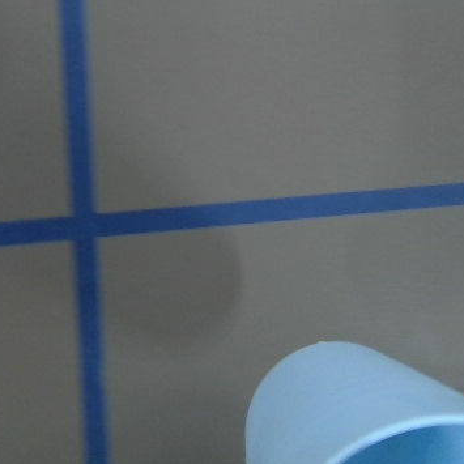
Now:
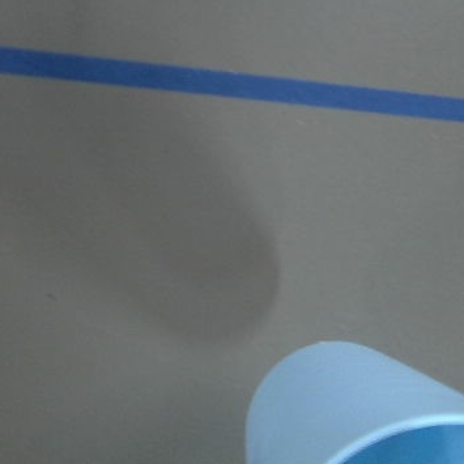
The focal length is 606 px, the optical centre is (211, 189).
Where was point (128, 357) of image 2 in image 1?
out of view
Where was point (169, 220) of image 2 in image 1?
out of view
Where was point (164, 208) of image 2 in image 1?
out of view
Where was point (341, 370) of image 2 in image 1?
moved
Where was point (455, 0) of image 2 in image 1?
out of view
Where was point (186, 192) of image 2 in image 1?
out of view
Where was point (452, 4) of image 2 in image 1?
out of view
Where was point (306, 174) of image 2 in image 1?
out of view
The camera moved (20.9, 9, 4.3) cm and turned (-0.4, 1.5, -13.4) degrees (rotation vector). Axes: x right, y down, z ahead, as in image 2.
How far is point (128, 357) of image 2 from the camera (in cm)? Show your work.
In image 1: out of view, so can't triangulate
Estimated depth ~ 25.0 cm
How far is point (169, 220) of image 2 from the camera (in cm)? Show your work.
In image 1: out of view, so can't triangulate
Estimated depth ~ 24.5 cm
